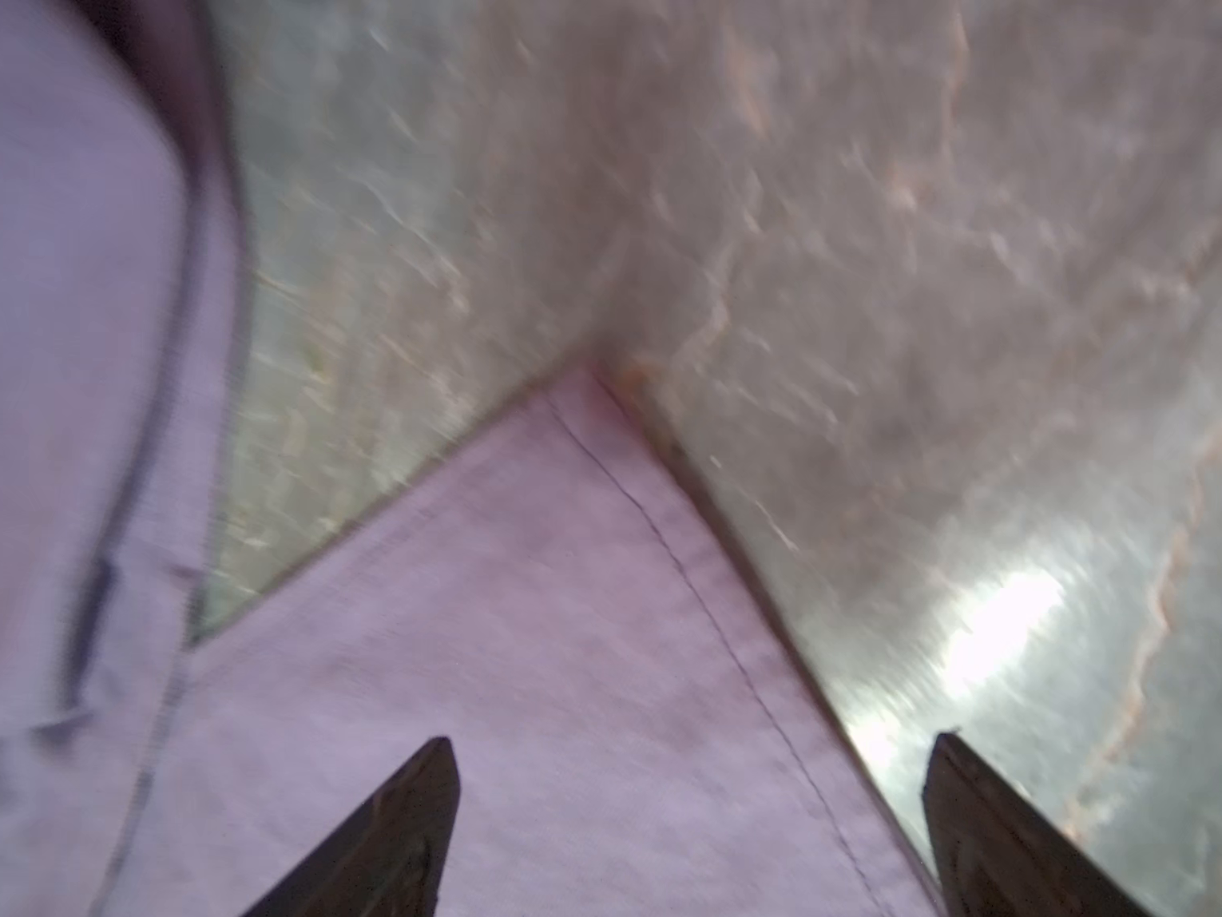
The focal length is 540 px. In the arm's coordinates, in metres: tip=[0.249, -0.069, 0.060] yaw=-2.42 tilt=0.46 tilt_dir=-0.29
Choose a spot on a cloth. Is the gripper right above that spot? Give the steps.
Cloth: at (530, 617)
Going straight down, the gripper lands at: (736, 656)
Gap right in the picture ≈ -0.061 m
Gap up in the picture ≈ 0.005 m
Picture right, in the arm's axes = (cos(yaw), sin(yaw)) = (cos(-2.42), sin(-2.42)) = (-0.751, -0.661)
Picture up, in the arm's axes = (-sin(yaw), cos(yaw)) = (0.661, -0.751)
Move = gap right * picture right + gap up * picture up = -0.061 * (-0.751, -0.661) + 0.005 * (0.661, -0.751) = (0.049, 0.037) m
Goal = tip + move = (0.249, -0.069) + (0.049, 0.037) = (0.298, -0.032) m
Distance to move = sqrt(0.049^2 + 0.037^2) = 0.061 m
Lined up (within 0.02 m)? 0.061 >= 0.02, so no
